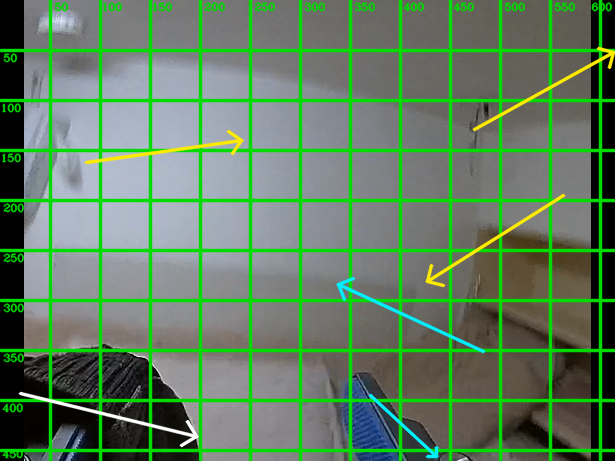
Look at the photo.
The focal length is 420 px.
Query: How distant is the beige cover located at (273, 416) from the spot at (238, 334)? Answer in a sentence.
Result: In the real scene, the spot at (238, 334) and the beige cover located at (273, 416) are separated by 15.3 inches, point to point.
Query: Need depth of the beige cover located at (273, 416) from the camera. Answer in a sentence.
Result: Along the camera's viewing axis, the beige cover located at (273, 416) is 32.9 inches out.
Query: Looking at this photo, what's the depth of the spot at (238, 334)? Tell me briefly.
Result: The spot at (238, 334) sits 46.8 inches from the camera.
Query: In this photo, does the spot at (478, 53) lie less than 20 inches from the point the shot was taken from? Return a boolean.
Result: False
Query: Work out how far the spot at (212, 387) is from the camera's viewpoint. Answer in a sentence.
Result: In this image, the depth of the spot at (212, 387) is roughly 34.1 inches.
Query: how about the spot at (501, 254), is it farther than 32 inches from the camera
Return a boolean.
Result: True
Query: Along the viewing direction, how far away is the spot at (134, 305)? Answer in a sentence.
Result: The spot at (134, 305) has a depth from the camera of 43.4 inches.
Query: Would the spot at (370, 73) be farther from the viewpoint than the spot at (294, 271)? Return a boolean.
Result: False
